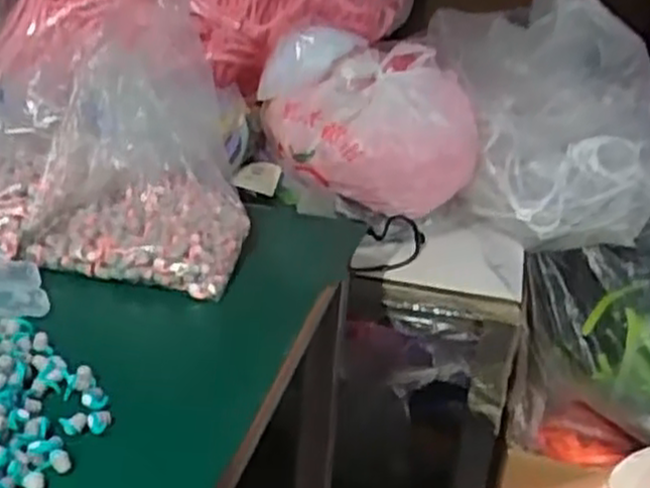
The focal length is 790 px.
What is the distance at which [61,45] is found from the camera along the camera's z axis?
0.836 metres

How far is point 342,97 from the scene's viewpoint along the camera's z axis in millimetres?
895

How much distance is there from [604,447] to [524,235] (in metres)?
0.302

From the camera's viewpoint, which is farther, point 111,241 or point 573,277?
point 573,277

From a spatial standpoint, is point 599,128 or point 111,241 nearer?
point 111,241

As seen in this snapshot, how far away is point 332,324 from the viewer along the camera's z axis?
2.942 ft

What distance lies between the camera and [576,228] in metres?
0.979

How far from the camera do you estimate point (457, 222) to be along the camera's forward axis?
3.342 ft

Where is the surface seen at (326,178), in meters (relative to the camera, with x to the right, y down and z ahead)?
(0.001, -0.075, 0.911)

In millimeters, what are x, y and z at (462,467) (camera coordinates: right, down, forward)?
(170, 276, 976)

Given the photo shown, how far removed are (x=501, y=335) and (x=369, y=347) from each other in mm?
162

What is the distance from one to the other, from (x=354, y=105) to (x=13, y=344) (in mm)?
474

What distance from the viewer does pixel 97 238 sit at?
711 mm

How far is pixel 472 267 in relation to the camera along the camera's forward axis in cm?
107.5

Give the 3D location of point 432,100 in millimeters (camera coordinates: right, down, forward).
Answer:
(135, -179, 987)

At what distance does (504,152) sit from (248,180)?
0.335 meters

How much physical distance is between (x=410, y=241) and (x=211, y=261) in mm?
346

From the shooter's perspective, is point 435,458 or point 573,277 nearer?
point 573,277

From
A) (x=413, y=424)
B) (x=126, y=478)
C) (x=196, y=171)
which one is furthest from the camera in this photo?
(x=413, y=424)

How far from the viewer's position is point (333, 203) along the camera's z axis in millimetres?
919

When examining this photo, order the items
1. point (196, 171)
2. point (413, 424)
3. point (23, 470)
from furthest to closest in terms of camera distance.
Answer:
point (413, 424) → point (196, 171) → point (23, 470)

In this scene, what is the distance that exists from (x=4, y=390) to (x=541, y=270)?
64.2 centimetres

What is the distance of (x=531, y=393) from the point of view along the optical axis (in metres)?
0.998
